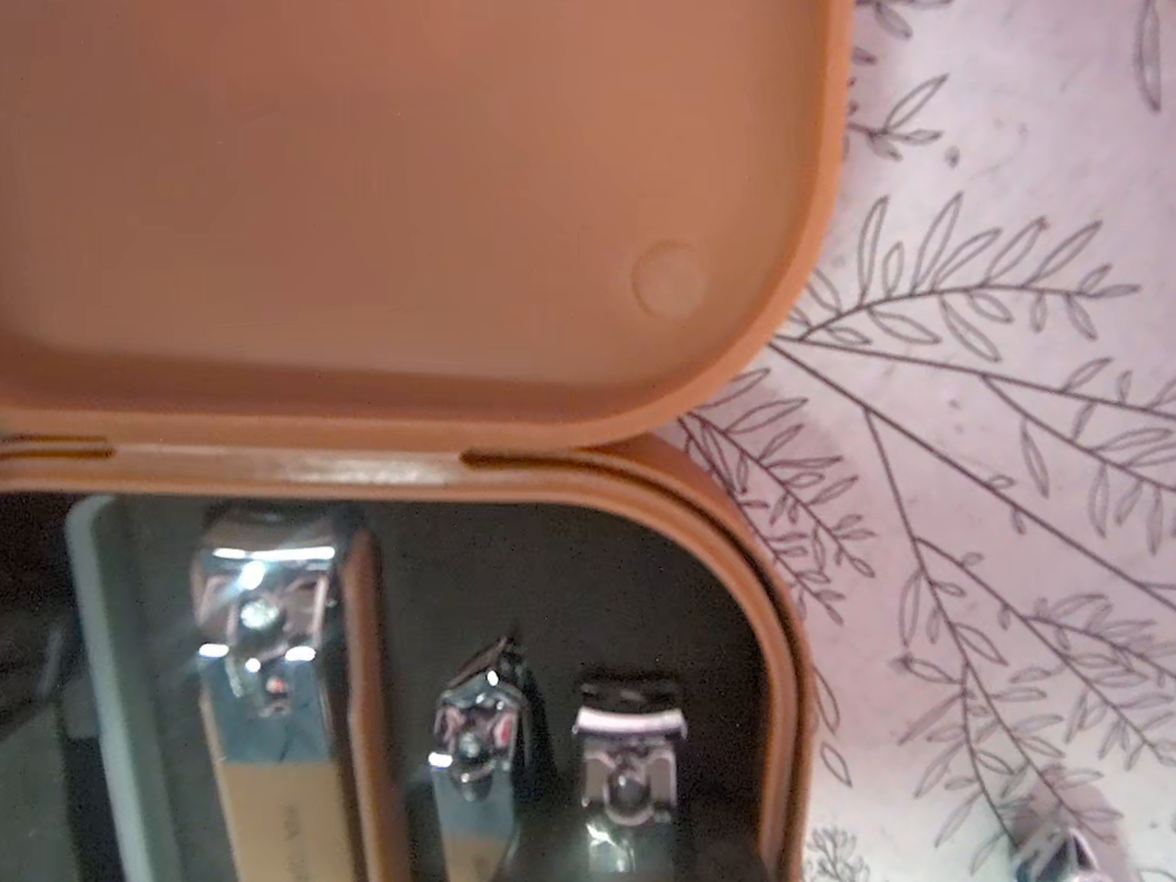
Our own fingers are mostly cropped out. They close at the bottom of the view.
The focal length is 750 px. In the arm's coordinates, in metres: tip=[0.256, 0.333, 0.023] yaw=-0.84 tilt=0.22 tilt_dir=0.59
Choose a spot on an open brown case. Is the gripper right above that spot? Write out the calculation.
Open brown case: at (777, 652)
Where the gripper would land: (629, 857)
Offset right in the image ~ 0.017 m
Offset up in the image ~ 0.028 m
Image right, in the arm's axes = (cos(yaw), sin(yaw)) = (cos(-0.84), sin(-0.84)) = (0.667, -0.745)
Image up, in the arm's axes = (-sin(yaw), cos(yaw)) = (0.745, 0.667)
Move = offset right * image right + offset up * image up = 0.017 * (0.667, -0.745) + 0.028 * (0.745, 0.667) = (0.032, 0.006) m
Goal = tip + move = (0.256, 0.333) + (0.032, 0.006) = (0.288, 0.339) m
Length of the move = sqrt(0.032**2 + 0.006**2) = 0.033 m
Lined up (within 0.02 m)? 0.033 >= 0.02, so no
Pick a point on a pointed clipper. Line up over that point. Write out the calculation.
Pointed clipper: at (482, 754)
Where the gripper would land: (629, 857)
Offset right in the image ~ -0.017 m
Offset up in the image ~ 0.015 m
Image right, in the arm's axes = (cos(yaw), sin(yaw)) = (cos(-0.84), sin(-0.84)) = (0.667, -0.745)
Image up, in the arm's axes = (-sin(yaw), cos(yaw)) = (0.745, 0.667)
Move = offset right * image right + offset up * image up = -0.017 * (0.667, -0.745) + 0.015 * (0.745, 0.667) = (0.000, 0.023) m
Goal = tip + move = (0.256, 0.333) + (0.000, 0.023) = (0.256, 0.356) m
Length of the move = sqrt(0.000**2 + 0.023**2) = 0.023 m
Lined up already (within 0.02 m)? 0.023 >= 0.02, so no
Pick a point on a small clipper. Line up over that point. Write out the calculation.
Small clipper: at (627, 754)
Where the gripper would land: (629, 857)
Offset right in the image ~ 0.000 m
Offset up in the image ~ 0.016 m
Image right, in the arm's axes = (cos(yaw), sin(yaw)) = (cos(-0.84), sin(-0.84)) = (0.667, -0.745)
Image up, in the arm's axes = (-sin(yaw), cos(yaw)) = (0.745, 0.667)
Move = offset right * image right + offset up * image up = 0.000 * (0.667, -0.745) + 0.016 * (0.745, 0.667) = (0.012, 0.011) m
Goal = tip + move = (0.256, 0.333) + (0.012, 0.011) = (0.268, 0.344) m
Length of the move = sqrt(0.012**2 + 0.011**2) = 0.016 m
Lined up already (within 0.02 m)? 0.016 < 0.02, so yes
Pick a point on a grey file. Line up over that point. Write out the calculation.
Grey file: at (123, 754)
Where the gripper would land: (629, 857)
Offset right in the image ~ -0.062 m
Offset up in the image ~ 0.013 m
Image right, in the arm's axes = (cos(yaw), sin(yaw)) = (cos(-0.84), sin(-0.84)) = (0.667, -0.745)
Image up, in the arm's axes = (-sin(yaw), cos(yaw)) = (0.745, 0.667)
Move = offset right * image right + offset up * image up = -0.062 * (0.667, -0.745) + 0.013 * (0.745, 0.667) = (-0.032, 0.055) m
Goal = tip + move = (0.256, 0.333) + (-0.032, 0.055) = (0.224, 0.388) m
Length of the move = sqrt((-0.032)**2 + 0.055**2) = 0.064 m
Lined up already (within 0.02 m)? 0.064 >= 0.02, so no
